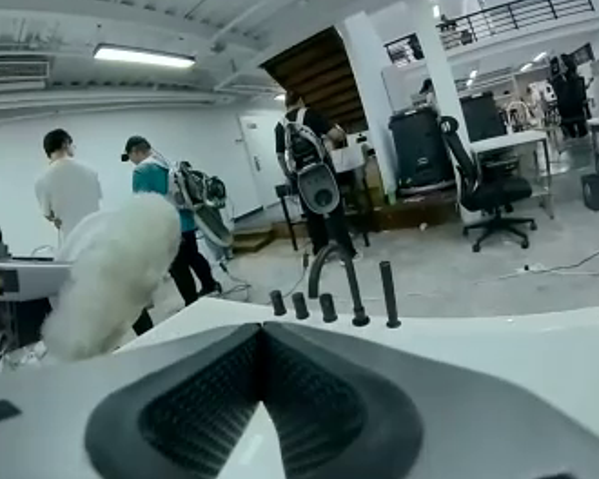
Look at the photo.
Which one is deeper in the image, the spot at (329, 309) or the spot at pixel (289, 17)? the spot at pixel (289, 17)
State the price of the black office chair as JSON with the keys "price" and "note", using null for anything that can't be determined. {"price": null, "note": "The chair's price can't be told from the photo."}
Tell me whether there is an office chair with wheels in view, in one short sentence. Yes, there is a black office chair with wheels.
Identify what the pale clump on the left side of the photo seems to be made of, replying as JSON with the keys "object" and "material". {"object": "pale clump on the left", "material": "fluffy fibre, like wool or stuffing"}
please estimate depth for the spot at pixel (271, 147)
[m] 5.49 m
